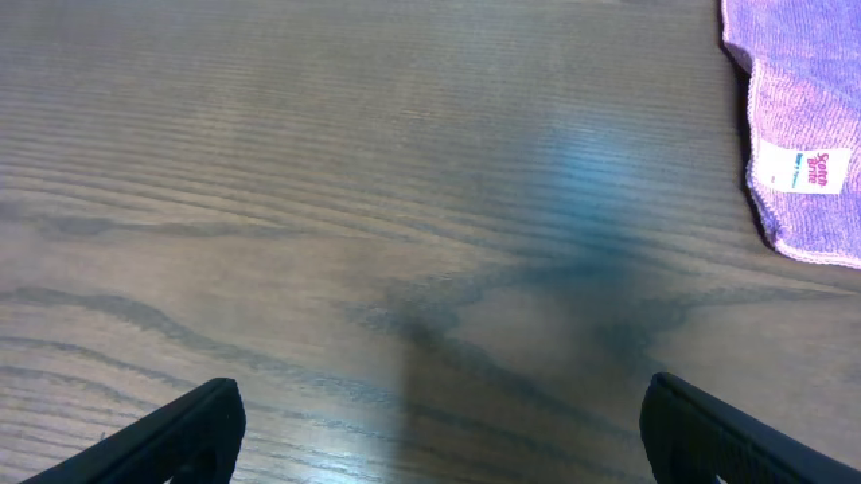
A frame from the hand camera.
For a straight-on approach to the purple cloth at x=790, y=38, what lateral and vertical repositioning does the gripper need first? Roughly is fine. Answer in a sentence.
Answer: For the TCP to aim directly at the purple cloth at x=790, y=38, the required in-plane correction is 0.20 m to the right and 0.07 m up.
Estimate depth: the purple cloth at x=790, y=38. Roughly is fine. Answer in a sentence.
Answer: The depth of the purple cloth at x=790, y=38 is 0.25 m.
